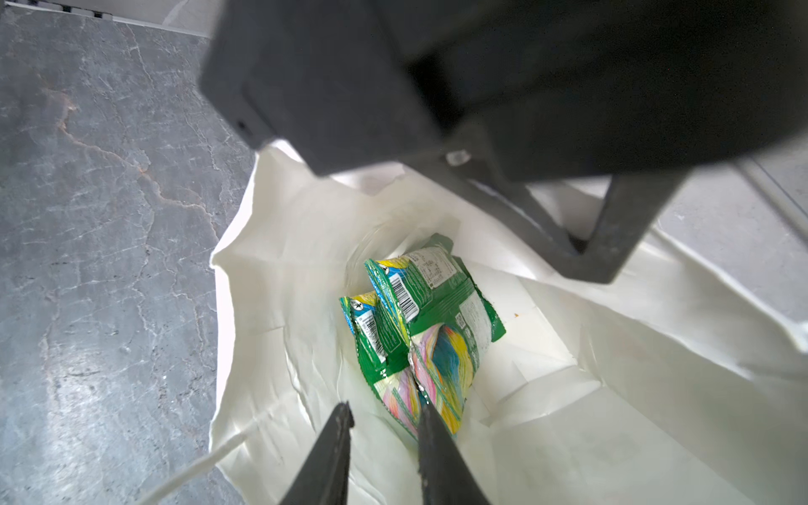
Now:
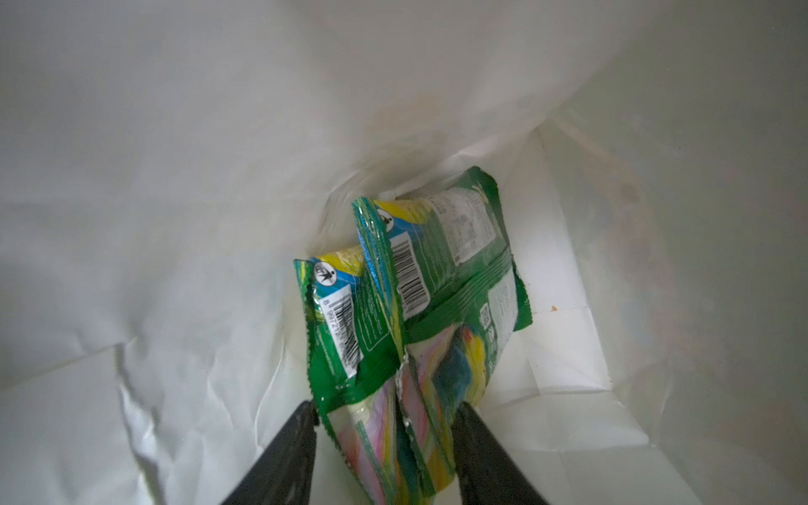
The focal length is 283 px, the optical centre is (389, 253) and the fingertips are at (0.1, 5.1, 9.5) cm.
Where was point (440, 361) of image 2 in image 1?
[433, 346]
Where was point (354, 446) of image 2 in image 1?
[393, 404]
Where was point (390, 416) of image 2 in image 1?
[411, 384]
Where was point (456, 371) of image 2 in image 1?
[446, 353]
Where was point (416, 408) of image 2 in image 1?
[425, 378]
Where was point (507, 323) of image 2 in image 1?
[482, 328]
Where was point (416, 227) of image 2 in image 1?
[402, 269]
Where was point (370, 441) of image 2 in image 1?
[403, 400]
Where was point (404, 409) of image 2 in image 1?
[418, 379]
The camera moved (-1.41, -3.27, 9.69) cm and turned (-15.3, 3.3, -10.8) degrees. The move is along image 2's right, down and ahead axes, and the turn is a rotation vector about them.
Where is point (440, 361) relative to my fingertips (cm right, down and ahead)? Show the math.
Same point in image 1: (433, 346)
Lens distortion: small
Without the rotation = (433, 346) rotated by (15.3, -3.3, 10.8) degrees = (404, 272)
Disparity in y = 272 - 361 = -89 px
Pixels from centre = 272 - 253 = 19 px
Depth = (focal length * move down - pixels from centre * move ahead) / disparity = (283 * (-3.27) - 19 * 9.69) / (-89) = (-925.41 - 184.11) / (-89) = -1109.52 / (-89) = 12.5 cm
Right of the camera ~ 2.2 cm
Down from the camera ~ 4.5 cm
Offset = (right, down, depth) - fingertips = (2.2, 4.5, 12.5) - (0.1, 5.1, 9.5) = (2.1, -0.6, 3.0) cm
Would closing now pinch that exact spot? no
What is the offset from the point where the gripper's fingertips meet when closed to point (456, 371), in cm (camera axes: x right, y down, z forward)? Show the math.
Same point in image 1: (446, 353)
Lens distortion: small
Without the rotation = (446, 353) rotated by (15.3, -3.3, 10.8) degrees = (415, 280)
Disparity in y = 280 - 371 = -91 px
Pixels from centre = 280 - 253 = 27 px
Depth = (focal length * move down - pixels from centre * move ahead) / disparity = (283 * (-3.27) - 27 * 9.69) / (-91) = (-925.41 - 261.63) / (-91) = -1187.04 / (-91) = 13.0 cm
Right of the camera ~ 3.1 cm
Down from the camera ~ 5.1 cm
Offset = (right, down, depth) - fingertips = (3.1, 5.1, 13.0) - (0.1, 5.1, 9.5) = (3.0, 0.0, 3.5) cm
Would closing now pinch that exact spot? no
